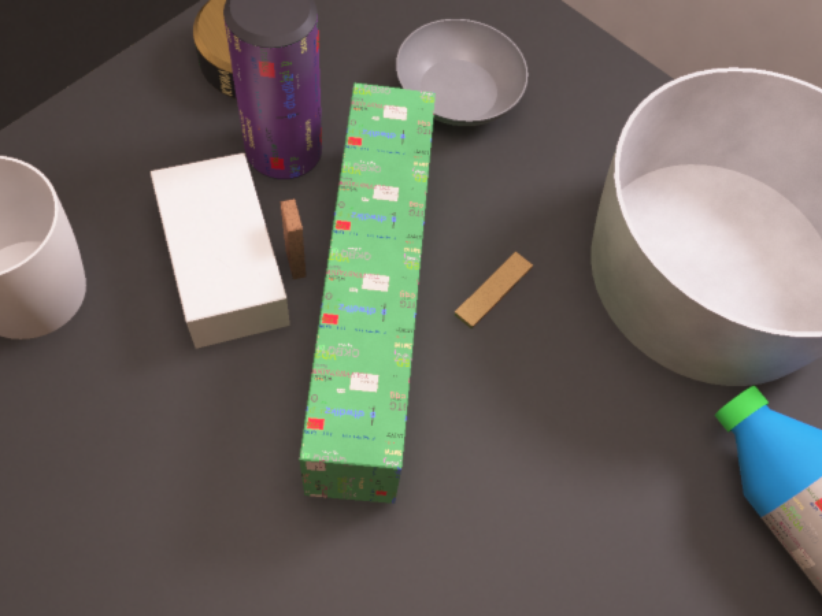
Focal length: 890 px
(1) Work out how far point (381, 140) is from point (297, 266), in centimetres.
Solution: 9.6
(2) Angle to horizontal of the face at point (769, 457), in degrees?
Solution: 51
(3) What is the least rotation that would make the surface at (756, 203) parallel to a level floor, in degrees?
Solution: 0
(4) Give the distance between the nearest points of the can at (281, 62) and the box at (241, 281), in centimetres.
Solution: 1.1
